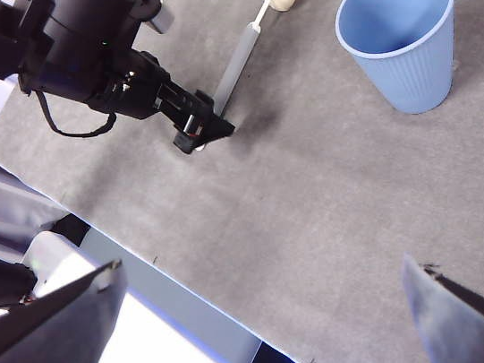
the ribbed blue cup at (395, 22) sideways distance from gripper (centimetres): 10.9 right
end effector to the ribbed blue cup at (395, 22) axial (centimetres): 27.1
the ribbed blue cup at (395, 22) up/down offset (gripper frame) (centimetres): 8.2 up
